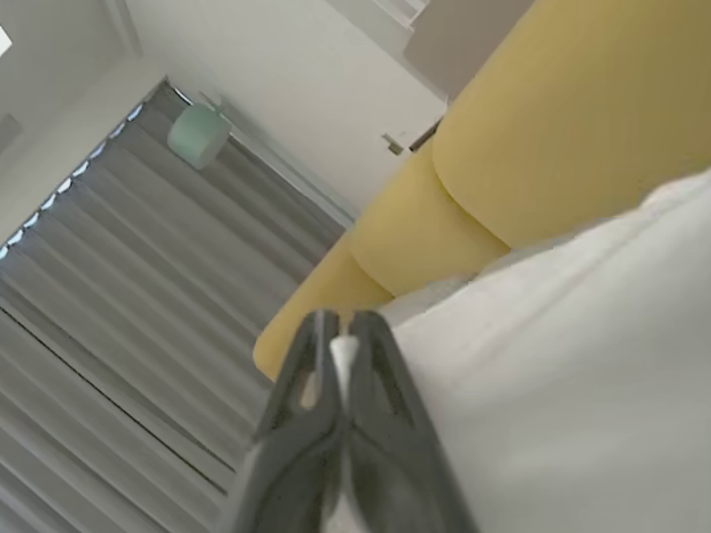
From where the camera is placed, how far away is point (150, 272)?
342.8cm

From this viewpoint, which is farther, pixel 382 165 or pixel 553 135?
pixel 382 165

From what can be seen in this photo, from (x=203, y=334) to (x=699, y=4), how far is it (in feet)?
9.91

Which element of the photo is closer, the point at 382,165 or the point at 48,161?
the point at 382,165

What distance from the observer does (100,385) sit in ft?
10.86

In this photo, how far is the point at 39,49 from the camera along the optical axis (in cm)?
291.8

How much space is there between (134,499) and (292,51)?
237.1 cm

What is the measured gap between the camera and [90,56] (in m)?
3.28

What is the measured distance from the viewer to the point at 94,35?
3190 mm

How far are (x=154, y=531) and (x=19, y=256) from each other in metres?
1.59

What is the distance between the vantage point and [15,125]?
10.415 feet

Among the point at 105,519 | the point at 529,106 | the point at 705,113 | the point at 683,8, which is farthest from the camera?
the point at 105,519

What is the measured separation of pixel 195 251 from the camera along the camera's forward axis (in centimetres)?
348.2

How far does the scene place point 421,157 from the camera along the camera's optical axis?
171.1cm

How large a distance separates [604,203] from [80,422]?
2.95 m

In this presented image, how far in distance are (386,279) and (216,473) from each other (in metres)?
1.52

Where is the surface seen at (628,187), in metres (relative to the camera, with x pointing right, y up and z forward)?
(0.453, 0.132, 1.085)

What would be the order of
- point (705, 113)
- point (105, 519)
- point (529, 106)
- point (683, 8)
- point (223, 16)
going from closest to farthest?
1. point (683, 8)
2. point (705, 113)
3. point (529, 106)
4. point (223, 16)
5. point (105, 519)

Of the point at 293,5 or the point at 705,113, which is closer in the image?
the point at 705,113

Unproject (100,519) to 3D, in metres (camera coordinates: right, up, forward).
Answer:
(-1.296, -1.285, 3.218)

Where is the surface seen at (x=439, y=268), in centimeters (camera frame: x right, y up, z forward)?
(26.1, -0.6, 201.3)

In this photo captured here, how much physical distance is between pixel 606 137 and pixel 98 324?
294.4cm

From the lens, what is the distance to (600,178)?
3.684 feet
